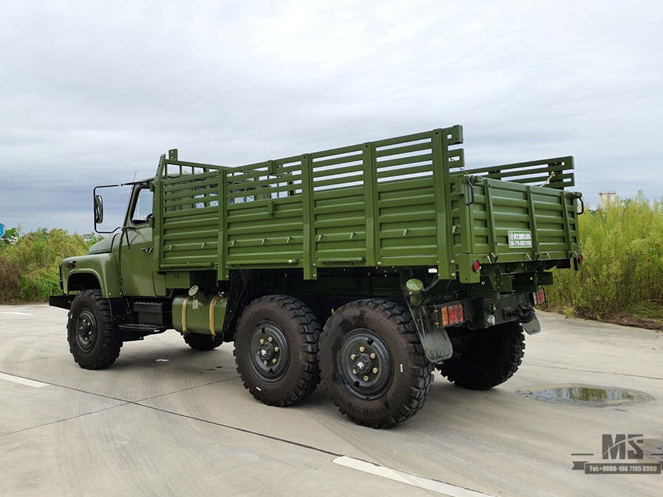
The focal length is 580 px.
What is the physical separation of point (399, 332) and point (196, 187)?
3100 millimetres

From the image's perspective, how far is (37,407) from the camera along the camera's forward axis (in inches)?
234

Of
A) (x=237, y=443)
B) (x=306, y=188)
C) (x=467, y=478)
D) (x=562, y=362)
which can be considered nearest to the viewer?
(x=467, y=478)

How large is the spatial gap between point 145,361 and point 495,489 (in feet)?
20.1

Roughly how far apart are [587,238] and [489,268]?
7.18 metres

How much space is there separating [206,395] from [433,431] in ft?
8.61

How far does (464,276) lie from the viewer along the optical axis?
466 centimetres

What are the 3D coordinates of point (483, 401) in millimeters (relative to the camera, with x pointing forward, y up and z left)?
(6059, -1581, -1568)

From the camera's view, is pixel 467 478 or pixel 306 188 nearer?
pixel 467 478

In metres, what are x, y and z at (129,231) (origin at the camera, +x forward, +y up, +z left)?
(7.80, 0.23, 2.73)

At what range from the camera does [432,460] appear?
14.2ft

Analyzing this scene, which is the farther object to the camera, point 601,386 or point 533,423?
point 601,386

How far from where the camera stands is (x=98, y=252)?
26.9 feet

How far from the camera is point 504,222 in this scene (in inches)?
204

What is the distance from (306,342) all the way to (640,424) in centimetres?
302

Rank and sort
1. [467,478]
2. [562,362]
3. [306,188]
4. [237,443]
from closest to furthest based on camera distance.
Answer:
[467,478], [237,443], [306,188], [562,362]

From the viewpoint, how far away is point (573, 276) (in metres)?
11.7

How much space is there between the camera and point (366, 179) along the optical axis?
5166 mm

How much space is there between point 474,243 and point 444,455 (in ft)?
5.44

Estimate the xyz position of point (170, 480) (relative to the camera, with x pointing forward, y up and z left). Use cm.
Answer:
(397, -159, 111)

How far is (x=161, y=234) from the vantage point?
7065 millimetres

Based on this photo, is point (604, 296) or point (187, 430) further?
point (604, 296)

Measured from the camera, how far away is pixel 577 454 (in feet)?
14.6
